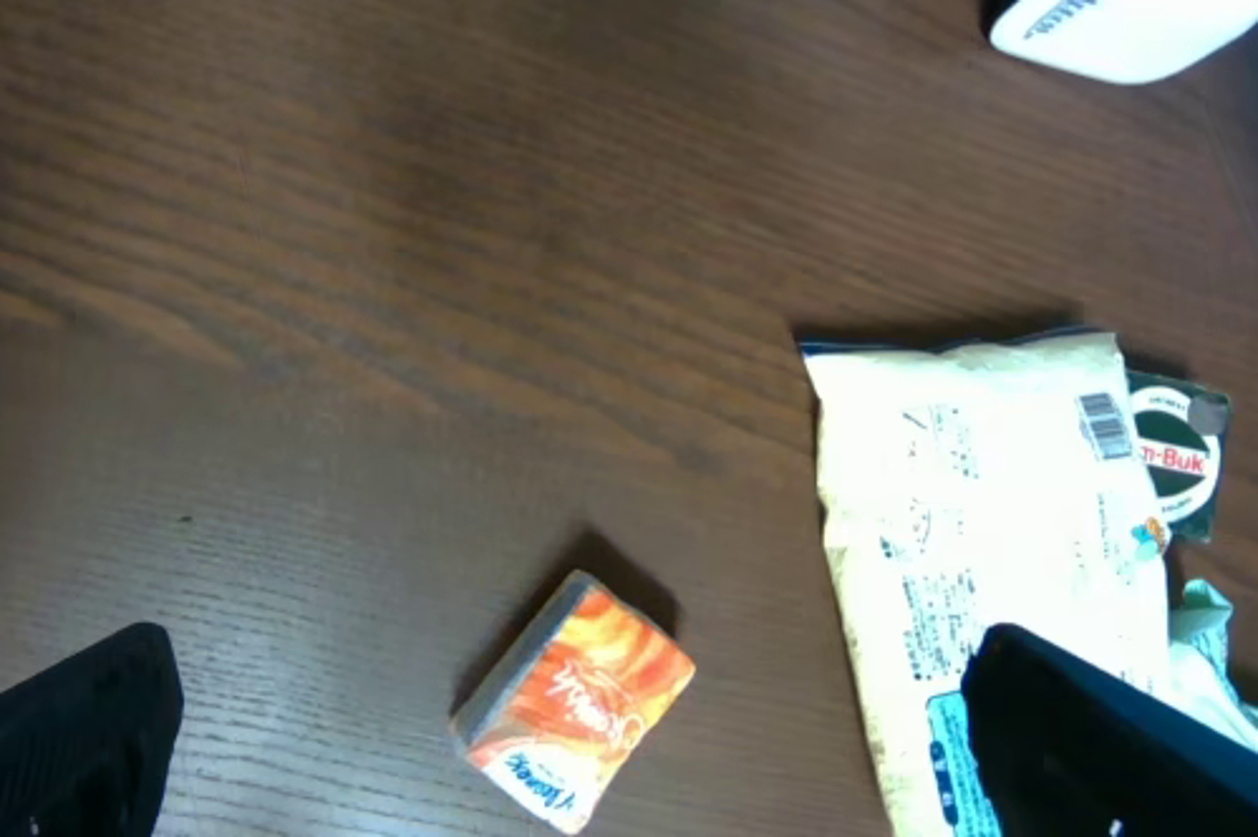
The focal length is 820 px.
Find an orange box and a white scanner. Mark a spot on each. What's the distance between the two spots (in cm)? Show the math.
Orange box: pixel (586, 684), depth ≈ 27.5 cm
White scanner: pixel (1128, 1), depth ≈ 30.0 cm
Difference across the image ≈ 31.6 cm
Depth difference = 30.0 - 27.5 = 2.5 cm
Straight-line distance = sqrt(difference across the image^2 + depth difference^2) = sqrt(31.6^2 + 2.5^2) = 31.7 cm
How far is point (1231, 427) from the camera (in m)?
0.36
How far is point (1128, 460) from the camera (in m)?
0.29
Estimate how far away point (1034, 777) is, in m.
0.08
